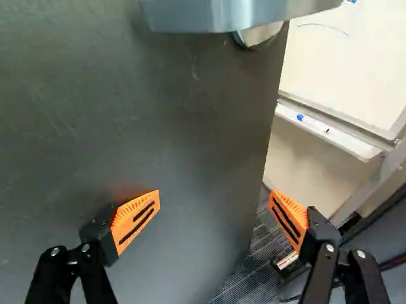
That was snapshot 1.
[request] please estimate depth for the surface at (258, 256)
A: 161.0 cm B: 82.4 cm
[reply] B: 82.4 cm
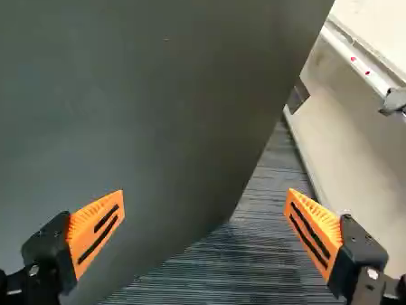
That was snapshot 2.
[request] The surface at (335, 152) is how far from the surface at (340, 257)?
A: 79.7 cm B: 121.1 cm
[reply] B: 121.1 cm
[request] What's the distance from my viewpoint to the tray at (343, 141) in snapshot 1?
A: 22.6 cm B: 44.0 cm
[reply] B: 44.0 cm
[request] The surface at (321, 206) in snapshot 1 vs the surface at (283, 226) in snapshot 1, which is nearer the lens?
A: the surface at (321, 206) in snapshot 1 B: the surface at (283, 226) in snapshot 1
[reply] B: the surface at (283, 226) in snapshot 1
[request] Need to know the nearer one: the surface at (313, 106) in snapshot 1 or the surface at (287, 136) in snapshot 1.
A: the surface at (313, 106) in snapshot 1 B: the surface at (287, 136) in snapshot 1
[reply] A: the surface at (313, 106) in snapshot 1
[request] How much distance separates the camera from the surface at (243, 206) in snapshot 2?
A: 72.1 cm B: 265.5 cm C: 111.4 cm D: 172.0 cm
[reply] C: 111.4 cm
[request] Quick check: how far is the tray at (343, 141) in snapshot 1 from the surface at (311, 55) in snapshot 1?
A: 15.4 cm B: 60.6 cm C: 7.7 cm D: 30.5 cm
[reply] D: 30.5 cm
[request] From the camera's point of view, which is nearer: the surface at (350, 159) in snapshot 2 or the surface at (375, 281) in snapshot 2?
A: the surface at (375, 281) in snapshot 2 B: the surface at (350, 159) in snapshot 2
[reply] A: the surface at (375, 281) in snapshot 2
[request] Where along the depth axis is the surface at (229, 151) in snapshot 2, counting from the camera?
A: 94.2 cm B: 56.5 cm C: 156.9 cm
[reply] B: 56.5 cm
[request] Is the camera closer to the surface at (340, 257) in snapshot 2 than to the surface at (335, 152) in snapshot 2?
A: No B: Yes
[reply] B: Yes
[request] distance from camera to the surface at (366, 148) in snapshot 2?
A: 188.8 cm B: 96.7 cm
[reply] B: 96.7 cm
